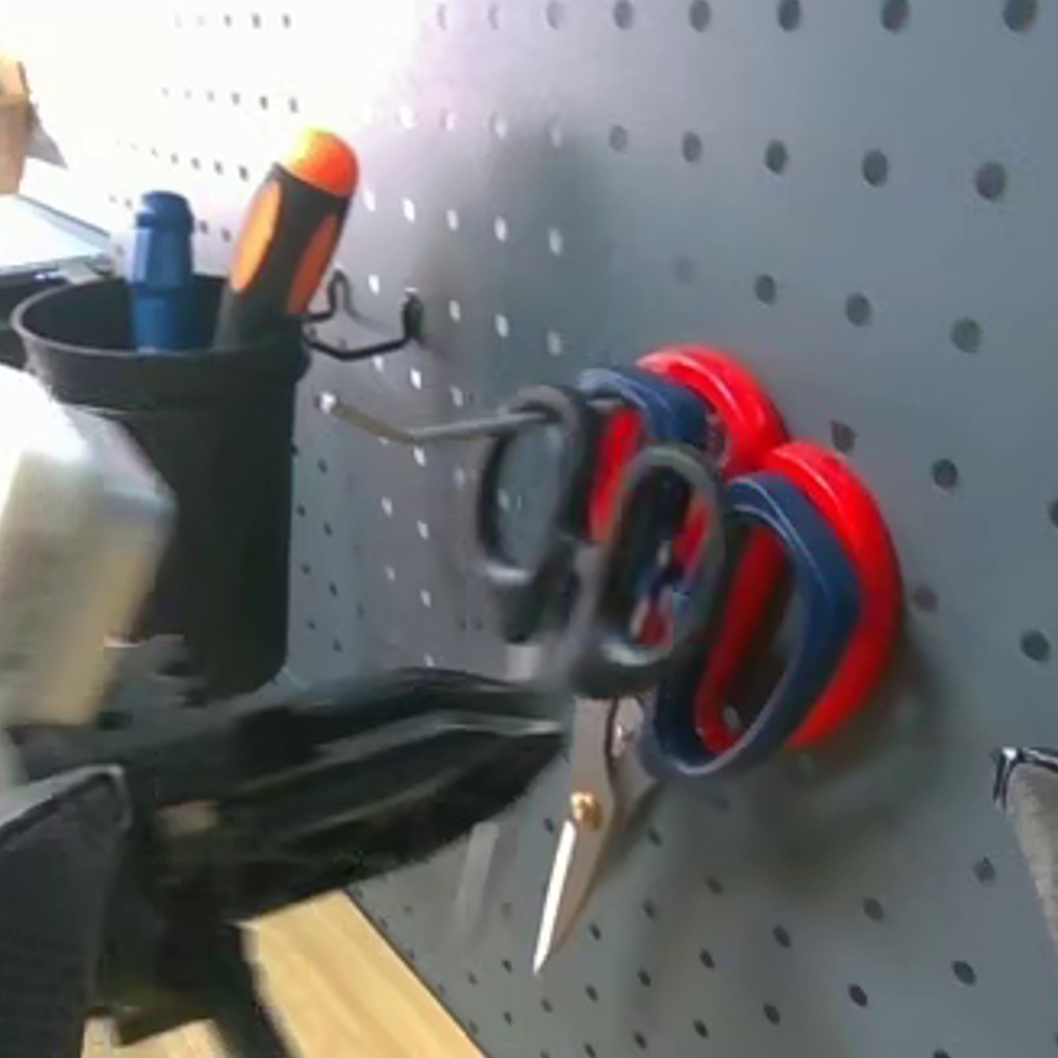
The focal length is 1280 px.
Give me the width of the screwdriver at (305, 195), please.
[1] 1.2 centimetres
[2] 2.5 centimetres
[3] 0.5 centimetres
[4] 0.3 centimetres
[2] 2.5 centimetres
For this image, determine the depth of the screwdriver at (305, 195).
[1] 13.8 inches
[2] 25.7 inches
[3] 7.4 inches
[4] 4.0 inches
[1] 13.8 inches
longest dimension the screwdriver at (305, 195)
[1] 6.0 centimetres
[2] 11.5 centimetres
[1] 6.0 centimetres
